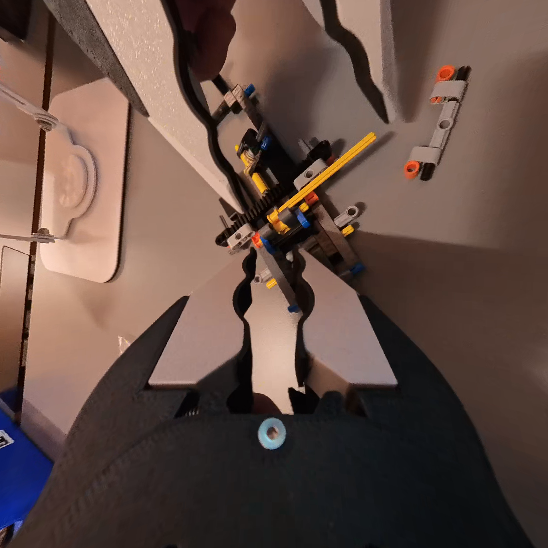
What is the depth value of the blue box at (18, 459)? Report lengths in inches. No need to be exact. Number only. 12
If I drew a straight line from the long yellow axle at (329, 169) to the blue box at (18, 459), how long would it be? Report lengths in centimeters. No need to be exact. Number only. 51
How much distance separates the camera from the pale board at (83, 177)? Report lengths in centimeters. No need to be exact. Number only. 26
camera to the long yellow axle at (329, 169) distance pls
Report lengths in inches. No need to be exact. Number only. 5
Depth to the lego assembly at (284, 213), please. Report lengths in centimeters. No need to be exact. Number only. 14
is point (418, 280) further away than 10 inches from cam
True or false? False
